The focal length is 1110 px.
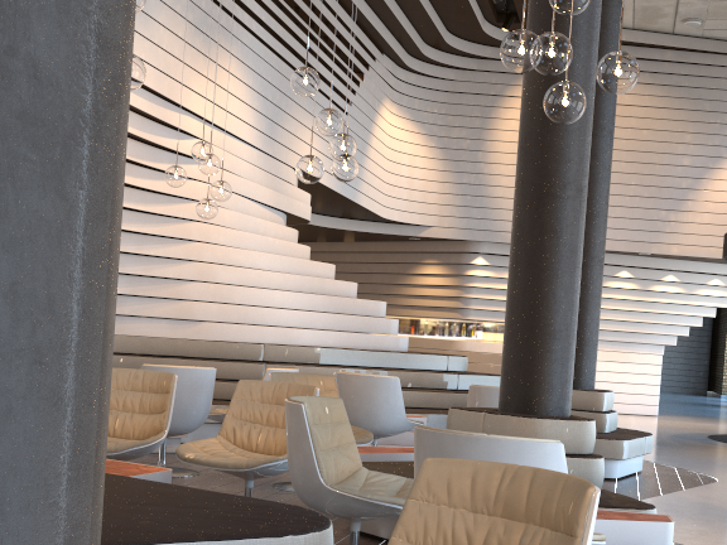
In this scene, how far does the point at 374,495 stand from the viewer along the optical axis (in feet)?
14.6

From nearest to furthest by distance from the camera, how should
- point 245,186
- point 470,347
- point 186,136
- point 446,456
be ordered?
point 446,456
point 186,136
point 245,186
point 470,347

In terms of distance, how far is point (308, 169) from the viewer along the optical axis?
6.54 meters

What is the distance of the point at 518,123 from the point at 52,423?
1789cm

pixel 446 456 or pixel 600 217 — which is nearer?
pixel 446 456

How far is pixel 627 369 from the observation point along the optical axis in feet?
63.5

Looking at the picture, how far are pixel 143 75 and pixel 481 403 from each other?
3.82m

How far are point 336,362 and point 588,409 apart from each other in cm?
259

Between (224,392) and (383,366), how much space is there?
1888mm

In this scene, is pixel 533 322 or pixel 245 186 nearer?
pixel 533 322

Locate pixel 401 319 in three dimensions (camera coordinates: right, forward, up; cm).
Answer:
(69, 1994, -86)

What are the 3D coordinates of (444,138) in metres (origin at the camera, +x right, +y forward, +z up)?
(1.31, 18.05, 2.14)

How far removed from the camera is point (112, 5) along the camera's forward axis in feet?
1.89

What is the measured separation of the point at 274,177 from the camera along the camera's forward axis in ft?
39.6

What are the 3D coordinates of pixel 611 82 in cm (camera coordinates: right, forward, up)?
(96, 436, 73)

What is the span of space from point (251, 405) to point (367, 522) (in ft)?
3.18

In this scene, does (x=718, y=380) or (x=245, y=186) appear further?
(x=718, y=380)

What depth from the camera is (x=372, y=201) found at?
54.2 feet

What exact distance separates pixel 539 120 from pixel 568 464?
1.74 meters

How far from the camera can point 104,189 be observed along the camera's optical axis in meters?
0.57

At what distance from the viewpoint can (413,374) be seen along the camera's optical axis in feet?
36.6

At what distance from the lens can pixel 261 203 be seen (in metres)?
11.7

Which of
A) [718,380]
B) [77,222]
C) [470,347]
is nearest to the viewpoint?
[77,222]
